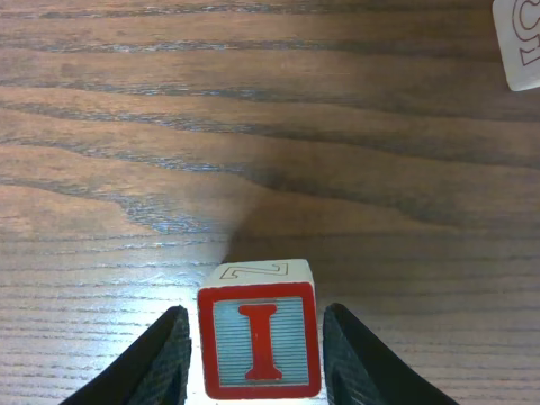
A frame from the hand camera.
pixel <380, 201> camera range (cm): 11.9
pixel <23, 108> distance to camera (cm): 12.3
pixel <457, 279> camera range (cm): 11.8
